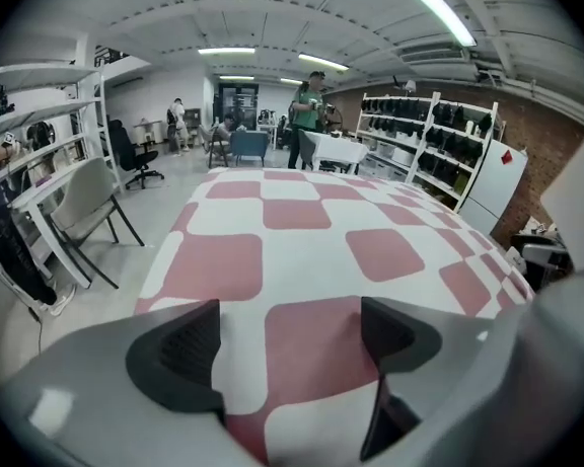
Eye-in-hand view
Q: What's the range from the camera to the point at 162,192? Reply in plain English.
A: From the viewpoint of this photo, the point at 162,192 is 170 centimetres away.
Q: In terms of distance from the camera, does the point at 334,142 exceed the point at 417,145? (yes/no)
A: no
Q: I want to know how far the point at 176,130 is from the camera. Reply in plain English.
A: The point at 176,130 has a depth from the camera of 323 centimetres.
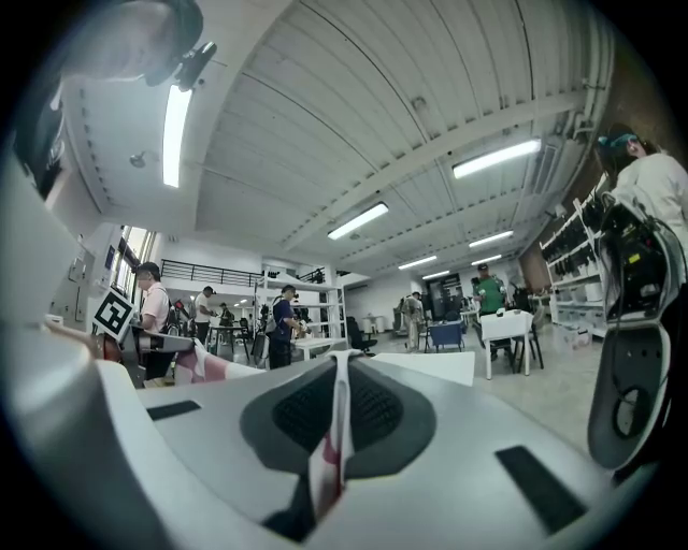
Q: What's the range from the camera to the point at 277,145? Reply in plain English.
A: From the viewpoint of this photo, the point at 277,145 is 144 centimetres away.
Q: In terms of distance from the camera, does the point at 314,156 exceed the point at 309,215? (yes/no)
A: no
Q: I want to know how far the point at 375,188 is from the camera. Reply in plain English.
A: The point at 375,188 has a depth from the camera of 203 centimetres.
